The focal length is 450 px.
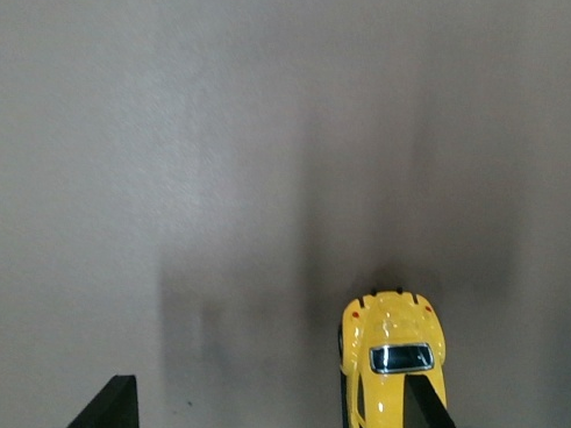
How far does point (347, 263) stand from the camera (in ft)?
0.686

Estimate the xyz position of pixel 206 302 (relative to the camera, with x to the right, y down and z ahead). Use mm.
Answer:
(-37, 41, 211)

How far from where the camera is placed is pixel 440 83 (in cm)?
19.9

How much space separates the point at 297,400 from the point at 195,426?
0.051 meters

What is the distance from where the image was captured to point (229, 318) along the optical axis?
0.695ft

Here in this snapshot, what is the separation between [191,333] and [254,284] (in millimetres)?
38

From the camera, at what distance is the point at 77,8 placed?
0.636ft

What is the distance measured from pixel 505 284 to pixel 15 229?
0.228m

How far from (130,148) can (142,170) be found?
0.036 feet

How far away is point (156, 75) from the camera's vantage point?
198 millimetres

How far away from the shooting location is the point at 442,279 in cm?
21.0

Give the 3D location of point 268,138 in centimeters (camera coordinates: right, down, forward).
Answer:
(-0.8, -3.3, 20.2)

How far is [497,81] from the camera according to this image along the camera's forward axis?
19.9cm

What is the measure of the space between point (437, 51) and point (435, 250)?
0.295 ft

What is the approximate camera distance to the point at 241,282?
21.0 cm

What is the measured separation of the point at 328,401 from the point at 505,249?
0.112 meters

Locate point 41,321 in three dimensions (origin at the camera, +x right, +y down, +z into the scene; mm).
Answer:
(-113, 50, 211)

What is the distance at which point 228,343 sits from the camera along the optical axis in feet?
0.700
